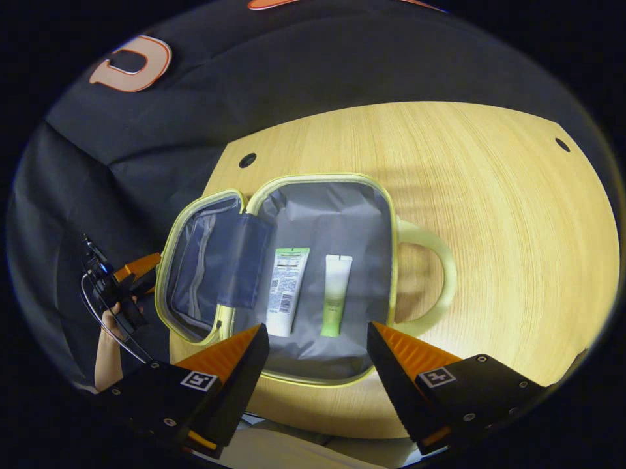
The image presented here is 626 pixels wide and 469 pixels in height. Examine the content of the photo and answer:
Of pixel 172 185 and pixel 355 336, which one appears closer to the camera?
pixel 355 336

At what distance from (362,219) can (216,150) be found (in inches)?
21.73

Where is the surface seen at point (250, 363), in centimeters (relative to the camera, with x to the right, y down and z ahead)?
(-3.6, 8.3, 9.6)

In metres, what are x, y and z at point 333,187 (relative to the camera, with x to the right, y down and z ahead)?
(0.028, -0.073, 0.286)

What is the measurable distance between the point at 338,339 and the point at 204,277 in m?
0.252

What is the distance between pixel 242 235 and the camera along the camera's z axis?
0.293 metres

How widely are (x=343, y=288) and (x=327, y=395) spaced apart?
19.5 centimetres

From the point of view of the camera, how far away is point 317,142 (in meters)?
0.430

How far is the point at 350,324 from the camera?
9.68 inches

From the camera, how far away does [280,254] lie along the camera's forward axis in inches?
12.71

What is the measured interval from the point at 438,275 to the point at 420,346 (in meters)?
0.186

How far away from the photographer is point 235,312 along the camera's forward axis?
0.834 feet

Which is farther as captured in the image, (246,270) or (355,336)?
(246,270)

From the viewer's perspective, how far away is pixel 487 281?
8.44 inches

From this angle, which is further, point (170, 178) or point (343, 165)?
point (170, 178)

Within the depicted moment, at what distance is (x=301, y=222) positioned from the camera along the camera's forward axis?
0.343 meters

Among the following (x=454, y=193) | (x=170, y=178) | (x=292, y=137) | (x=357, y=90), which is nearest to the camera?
(x=454, y=193)

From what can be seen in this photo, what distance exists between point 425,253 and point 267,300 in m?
0.240

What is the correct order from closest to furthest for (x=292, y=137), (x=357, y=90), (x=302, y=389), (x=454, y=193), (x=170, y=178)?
(x=302, y=389), (x=454, y=193), (x=357, y=90), (x=292, y=137), (x=170, y=178)

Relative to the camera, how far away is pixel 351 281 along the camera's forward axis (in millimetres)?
271

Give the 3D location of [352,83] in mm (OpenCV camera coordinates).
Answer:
(87, -378, 342)

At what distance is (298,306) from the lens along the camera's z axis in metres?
0.283

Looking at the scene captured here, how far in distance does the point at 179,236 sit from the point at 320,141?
38.2 centimetres
